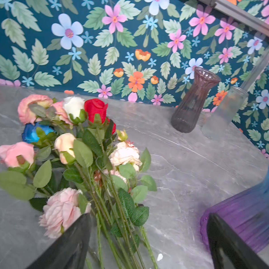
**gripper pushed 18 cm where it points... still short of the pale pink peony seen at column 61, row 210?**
No.

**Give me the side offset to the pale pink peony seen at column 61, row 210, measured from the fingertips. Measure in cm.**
13.6 left

